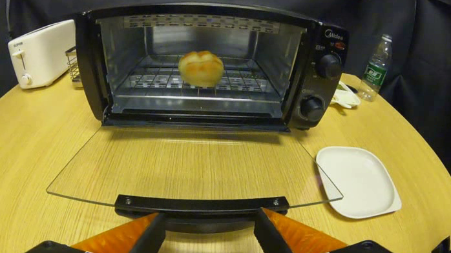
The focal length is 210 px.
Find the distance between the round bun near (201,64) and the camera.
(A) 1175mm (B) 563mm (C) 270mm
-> C
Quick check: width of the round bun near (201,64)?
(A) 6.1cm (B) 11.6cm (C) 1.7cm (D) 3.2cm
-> A
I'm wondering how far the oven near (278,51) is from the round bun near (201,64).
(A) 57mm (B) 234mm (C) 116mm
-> C
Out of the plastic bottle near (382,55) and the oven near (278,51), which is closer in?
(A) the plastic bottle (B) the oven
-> B
